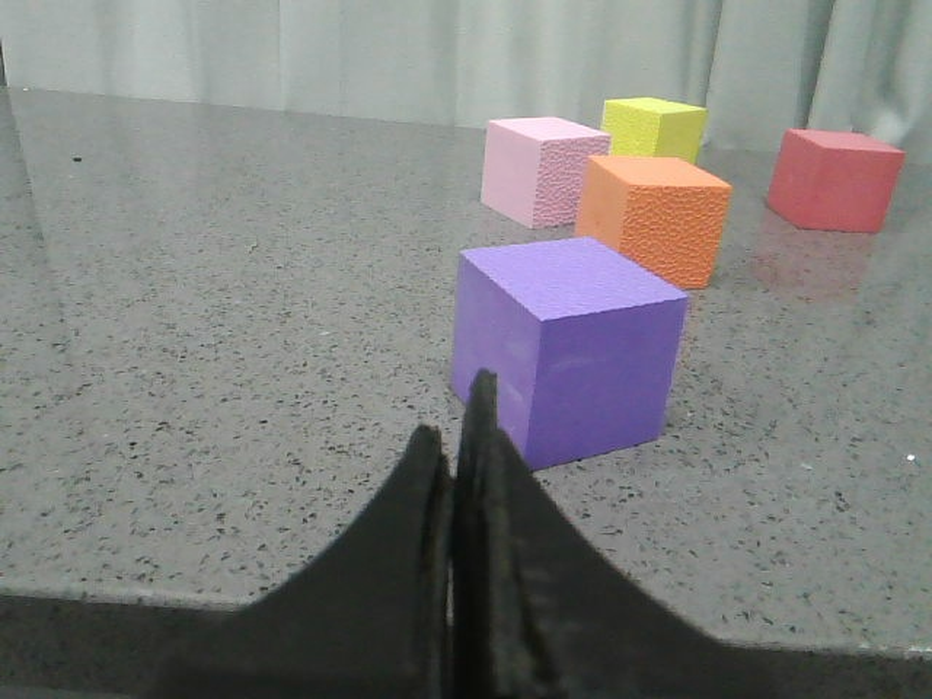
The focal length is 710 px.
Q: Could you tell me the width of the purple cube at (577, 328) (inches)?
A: Somewhere near 3.2 inches.
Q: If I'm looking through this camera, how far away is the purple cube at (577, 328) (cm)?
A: The depth is 22.4 centimeters.
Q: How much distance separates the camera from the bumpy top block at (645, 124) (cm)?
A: Estimated at 57.5 centimeters.
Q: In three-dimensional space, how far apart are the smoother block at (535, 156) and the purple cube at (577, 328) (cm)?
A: They're about 25.2 centimeters apart.
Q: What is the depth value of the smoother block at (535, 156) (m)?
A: Looks like 0.452 meters.
